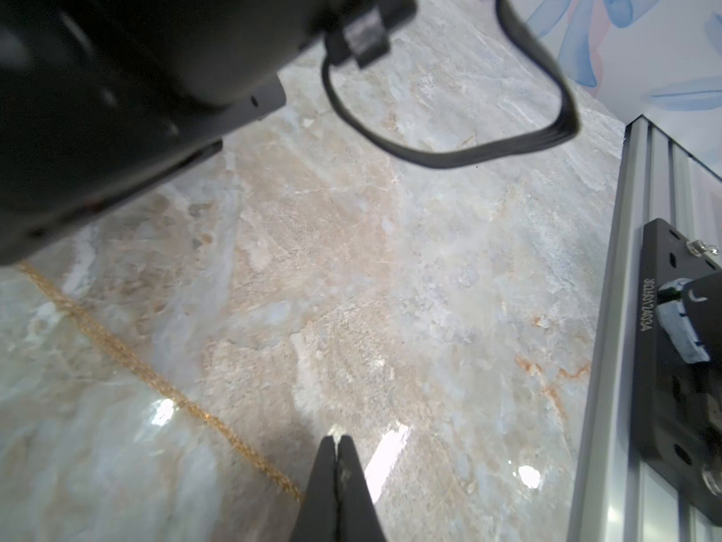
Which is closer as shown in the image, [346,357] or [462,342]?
[346,357]

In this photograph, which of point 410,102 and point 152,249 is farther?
point 410,102

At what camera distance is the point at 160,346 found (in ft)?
0.322

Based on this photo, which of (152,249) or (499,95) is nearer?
(152,249)

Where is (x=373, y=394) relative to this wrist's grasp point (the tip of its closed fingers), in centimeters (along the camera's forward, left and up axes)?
(2.6, -1.2, 0.6)

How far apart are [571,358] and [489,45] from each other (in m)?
0.298

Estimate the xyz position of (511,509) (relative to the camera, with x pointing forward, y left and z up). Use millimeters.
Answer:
(124, -59, -88)

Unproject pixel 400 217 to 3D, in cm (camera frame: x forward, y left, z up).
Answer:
(16.9, -2.1, 2.8)

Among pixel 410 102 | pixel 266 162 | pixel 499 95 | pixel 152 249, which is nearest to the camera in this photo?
pixel 152 249

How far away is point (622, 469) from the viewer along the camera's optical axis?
6.08 inches

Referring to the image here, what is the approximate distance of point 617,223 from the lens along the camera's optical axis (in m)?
0.260

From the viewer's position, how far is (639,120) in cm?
39.1

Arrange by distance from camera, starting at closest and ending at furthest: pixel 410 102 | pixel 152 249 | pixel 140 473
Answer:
1. pixel 140 473
2. pixel 152 249
3. pixel 410 102

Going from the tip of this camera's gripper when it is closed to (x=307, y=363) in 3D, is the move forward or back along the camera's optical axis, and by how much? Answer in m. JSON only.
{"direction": "forward", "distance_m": 0.021}

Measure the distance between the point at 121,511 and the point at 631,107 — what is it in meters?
0.562

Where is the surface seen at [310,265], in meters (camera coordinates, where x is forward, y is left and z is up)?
(0.134, 0.023, 0.002)

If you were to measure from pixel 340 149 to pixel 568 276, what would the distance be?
16.3cm

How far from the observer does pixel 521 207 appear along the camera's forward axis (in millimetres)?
218

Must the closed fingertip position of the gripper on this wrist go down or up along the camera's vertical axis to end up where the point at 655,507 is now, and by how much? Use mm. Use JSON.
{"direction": "down", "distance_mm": 53}

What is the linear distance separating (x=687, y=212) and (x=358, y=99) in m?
0.343

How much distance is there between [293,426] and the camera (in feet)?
0.341

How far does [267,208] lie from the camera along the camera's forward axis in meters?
0.138

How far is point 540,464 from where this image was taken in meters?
0.138

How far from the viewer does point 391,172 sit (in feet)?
0.596

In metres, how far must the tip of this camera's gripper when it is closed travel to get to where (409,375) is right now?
0.047

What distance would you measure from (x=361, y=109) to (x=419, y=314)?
0.425 feet

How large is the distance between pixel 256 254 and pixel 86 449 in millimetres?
79
